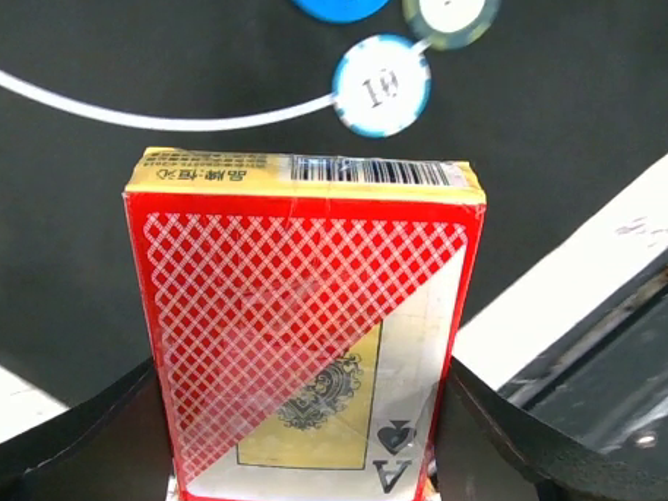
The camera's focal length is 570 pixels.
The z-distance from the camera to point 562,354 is 32.1 cm.
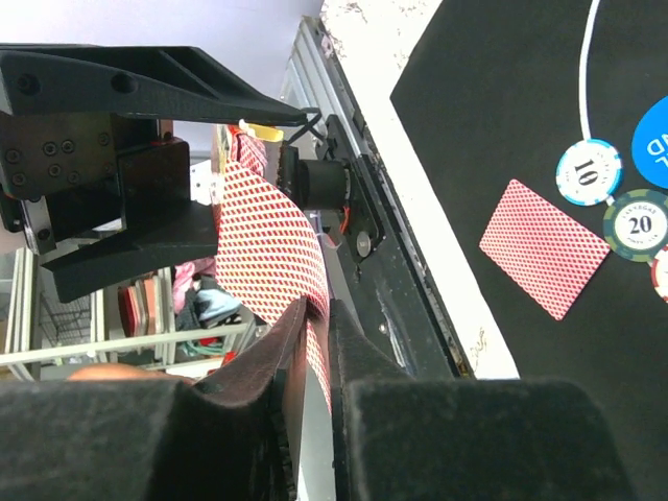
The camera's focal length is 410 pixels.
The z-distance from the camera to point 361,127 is 49.3 cm.
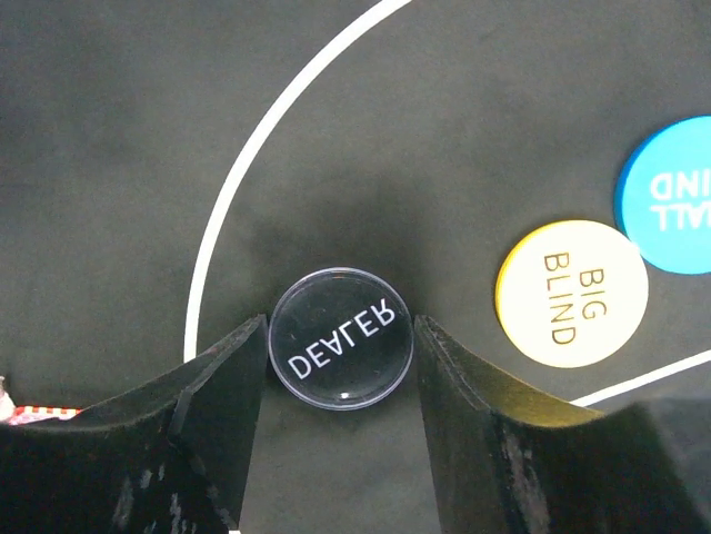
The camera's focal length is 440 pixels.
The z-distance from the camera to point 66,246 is 14.8 cm.
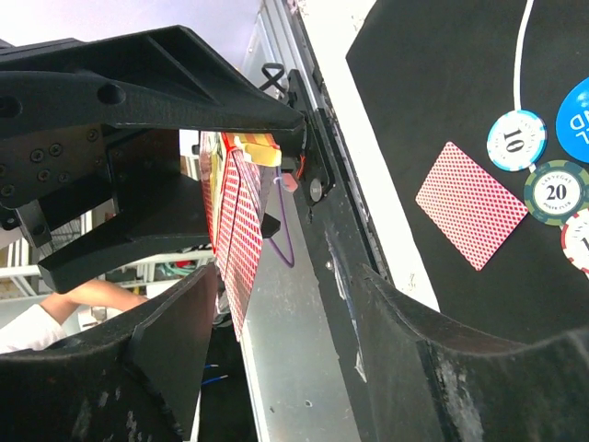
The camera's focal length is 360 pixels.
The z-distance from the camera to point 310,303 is 53.1 cm.
